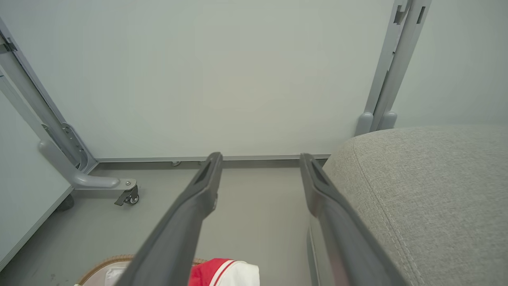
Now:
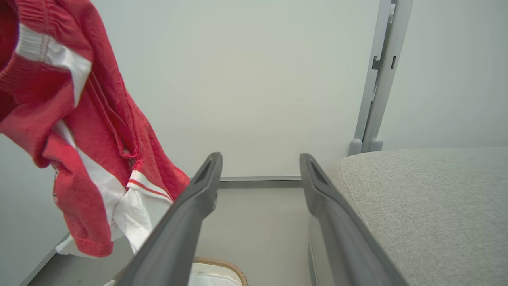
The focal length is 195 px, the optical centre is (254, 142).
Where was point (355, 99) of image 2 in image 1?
[370, 63]
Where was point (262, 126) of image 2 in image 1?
[256, 98]
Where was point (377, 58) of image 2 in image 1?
[401, 8]
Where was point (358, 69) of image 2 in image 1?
[377, 23]
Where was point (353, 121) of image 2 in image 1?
[365, 91]
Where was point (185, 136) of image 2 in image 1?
[165, 112]
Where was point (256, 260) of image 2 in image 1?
[250, 250]
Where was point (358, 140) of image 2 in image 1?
[369, 114]
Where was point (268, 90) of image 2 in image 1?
[263, 52]
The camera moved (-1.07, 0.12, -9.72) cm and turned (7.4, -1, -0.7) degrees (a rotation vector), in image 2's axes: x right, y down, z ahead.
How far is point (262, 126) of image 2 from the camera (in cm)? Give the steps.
Match in image 1: (256, 98)
Lens distortion: small
Without the rotation = (256, 98) rotated by (-7.4, 1, 0.7) degrees = (260, 124)
Shift in x = 260 - 262 = -2 px, too small to triangulate
Depth: about 66.0 cm
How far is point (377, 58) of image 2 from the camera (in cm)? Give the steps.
Match in image 1: (401, 8)
Lens distortion: too large to triangulate
Depth: about 54.2 cm
